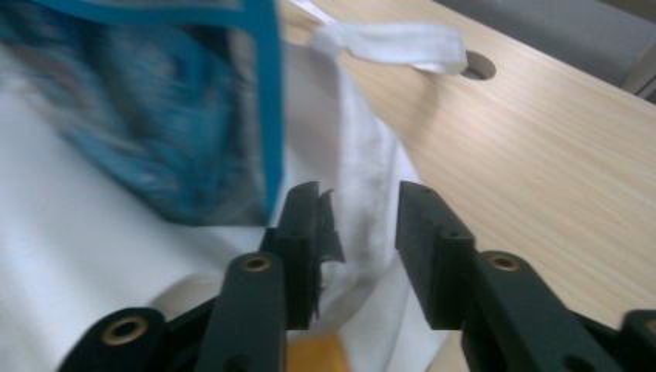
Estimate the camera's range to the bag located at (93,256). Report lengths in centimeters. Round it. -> 15cm
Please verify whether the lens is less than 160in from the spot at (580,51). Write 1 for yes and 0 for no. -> 1
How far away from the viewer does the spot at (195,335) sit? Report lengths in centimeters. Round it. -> 6cm
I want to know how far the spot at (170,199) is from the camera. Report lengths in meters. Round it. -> 0.18m
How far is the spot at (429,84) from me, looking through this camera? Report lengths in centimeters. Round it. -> 32cm
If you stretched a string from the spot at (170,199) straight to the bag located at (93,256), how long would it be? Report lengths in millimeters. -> 43mm
